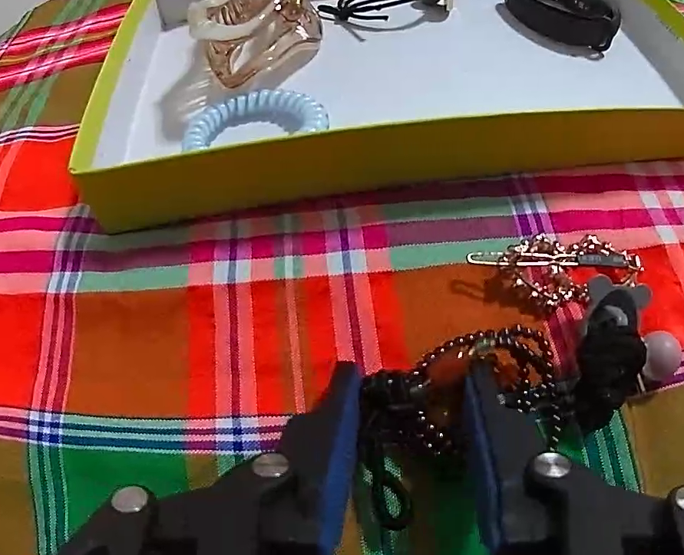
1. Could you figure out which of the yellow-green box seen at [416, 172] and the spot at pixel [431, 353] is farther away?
the yellow-green box seen at [416, 172]
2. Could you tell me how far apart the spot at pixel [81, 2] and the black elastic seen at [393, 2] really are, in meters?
0.223m
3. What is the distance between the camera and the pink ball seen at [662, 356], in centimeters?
11.1cm
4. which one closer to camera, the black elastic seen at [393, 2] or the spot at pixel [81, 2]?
the black elastic seen at [393, 2]
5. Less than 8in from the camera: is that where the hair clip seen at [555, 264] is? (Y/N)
Y
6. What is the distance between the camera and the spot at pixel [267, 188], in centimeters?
14.8cm
